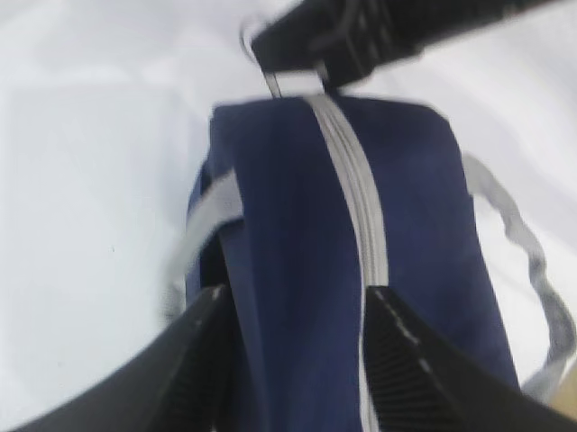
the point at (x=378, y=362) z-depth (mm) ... 101
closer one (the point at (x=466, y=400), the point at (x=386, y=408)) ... point at (x=466, y=400)
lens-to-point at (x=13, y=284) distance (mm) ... 318
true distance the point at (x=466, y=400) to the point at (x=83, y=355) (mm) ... 311
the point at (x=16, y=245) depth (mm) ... 325
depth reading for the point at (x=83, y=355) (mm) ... 316
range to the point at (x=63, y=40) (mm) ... 335
